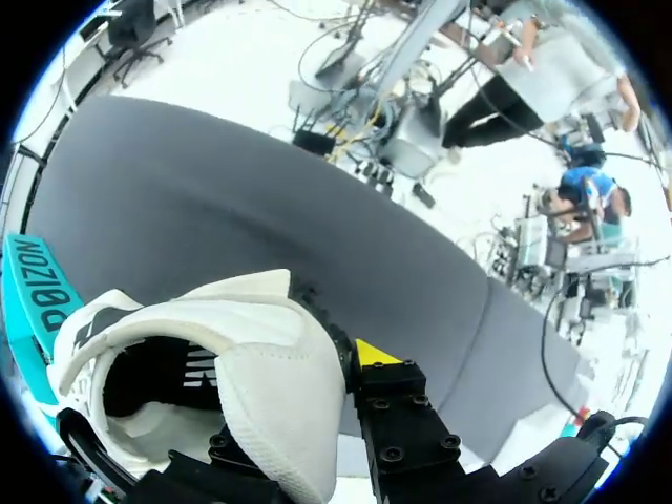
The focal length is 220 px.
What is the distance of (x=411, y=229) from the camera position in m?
0.32

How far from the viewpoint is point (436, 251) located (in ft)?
1.07

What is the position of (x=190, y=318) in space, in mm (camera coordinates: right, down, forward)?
(-57, 23, 70)

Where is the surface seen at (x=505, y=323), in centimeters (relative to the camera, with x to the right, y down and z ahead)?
(36.5, 14.3, 36.7)

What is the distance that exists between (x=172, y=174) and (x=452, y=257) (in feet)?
1.50

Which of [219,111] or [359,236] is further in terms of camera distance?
[219,111]

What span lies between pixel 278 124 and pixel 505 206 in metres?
1.77

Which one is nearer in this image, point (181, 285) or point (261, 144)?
point (181, 285)

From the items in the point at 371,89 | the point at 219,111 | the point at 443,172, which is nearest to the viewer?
the point at 371,89

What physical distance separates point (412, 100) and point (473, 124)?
387mm

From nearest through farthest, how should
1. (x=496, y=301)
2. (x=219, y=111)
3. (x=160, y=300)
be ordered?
1. (x=160, y=300)
2. (x=496, y=301)
3. (x=219, y=111)

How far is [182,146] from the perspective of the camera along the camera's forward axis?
9.67 inches

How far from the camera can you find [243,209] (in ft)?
0.87

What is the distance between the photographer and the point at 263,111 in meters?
1.01

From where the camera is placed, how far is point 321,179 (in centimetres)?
29.2

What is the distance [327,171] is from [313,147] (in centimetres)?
76.6

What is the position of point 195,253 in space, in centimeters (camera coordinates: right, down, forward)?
(-18.6, -0.6, 24.8)

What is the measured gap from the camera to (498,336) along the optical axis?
0.36 meters

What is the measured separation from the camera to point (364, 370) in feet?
0.28

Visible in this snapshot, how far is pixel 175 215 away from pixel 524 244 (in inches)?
78.03

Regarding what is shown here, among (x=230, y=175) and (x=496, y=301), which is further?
(x=496, y=301)

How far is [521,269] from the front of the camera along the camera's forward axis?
49.87 inches

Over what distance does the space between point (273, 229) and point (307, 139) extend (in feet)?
2.79
